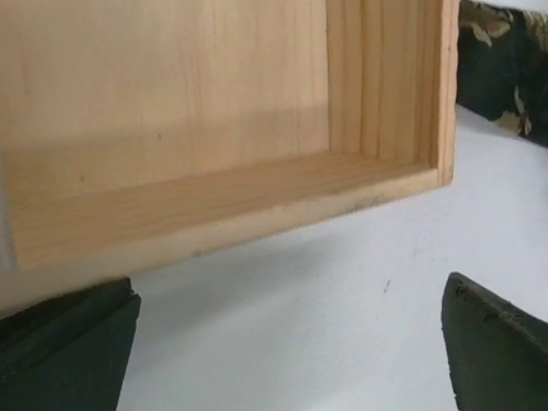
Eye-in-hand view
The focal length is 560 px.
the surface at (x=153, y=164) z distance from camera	0.149 metres.
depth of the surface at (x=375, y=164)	0.158 metres.
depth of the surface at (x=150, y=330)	0.162 metres.
